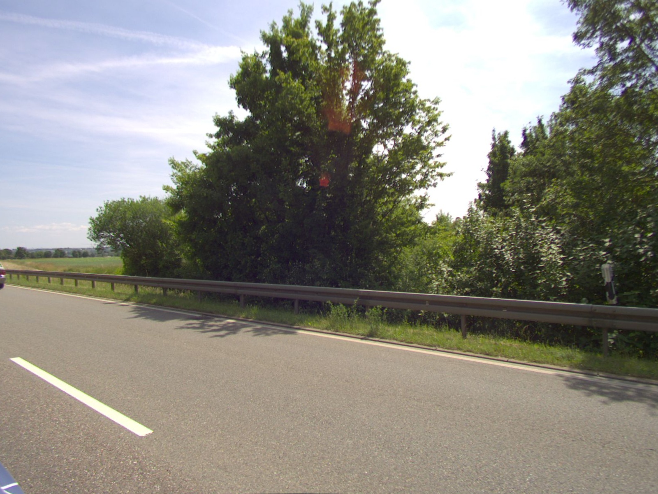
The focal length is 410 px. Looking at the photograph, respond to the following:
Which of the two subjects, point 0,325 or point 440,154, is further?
point 440,154

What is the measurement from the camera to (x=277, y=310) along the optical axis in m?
13.0

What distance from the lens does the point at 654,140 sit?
8.36m

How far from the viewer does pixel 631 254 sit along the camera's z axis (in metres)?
7.72

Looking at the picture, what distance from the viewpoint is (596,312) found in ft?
20.2

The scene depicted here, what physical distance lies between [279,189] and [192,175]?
376cm

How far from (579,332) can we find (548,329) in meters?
1.05

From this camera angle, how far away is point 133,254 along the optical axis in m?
36.6

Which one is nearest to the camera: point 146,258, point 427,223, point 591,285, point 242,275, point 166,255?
point 591,285

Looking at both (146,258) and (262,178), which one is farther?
(146,258)

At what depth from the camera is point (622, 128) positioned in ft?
28.3

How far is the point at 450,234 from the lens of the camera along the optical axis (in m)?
10.5

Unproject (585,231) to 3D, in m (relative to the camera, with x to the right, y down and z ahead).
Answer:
(5.68, -0.33, 9.55)

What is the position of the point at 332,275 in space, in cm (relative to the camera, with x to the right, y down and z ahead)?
(10, 82, 1229)

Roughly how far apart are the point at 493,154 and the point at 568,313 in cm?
1971

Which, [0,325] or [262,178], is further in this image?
[262,178]

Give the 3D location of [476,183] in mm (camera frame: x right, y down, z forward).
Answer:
(8786, -3696, 25183)

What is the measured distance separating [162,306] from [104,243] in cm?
2913

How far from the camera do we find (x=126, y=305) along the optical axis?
12020mm

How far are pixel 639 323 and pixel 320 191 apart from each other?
400 inches

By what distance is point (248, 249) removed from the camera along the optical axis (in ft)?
45.4

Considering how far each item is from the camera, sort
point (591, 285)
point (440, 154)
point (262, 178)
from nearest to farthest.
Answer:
point (591, 285) < point (440, 154) < point (262, 178)

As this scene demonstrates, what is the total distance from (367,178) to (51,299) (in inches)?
461
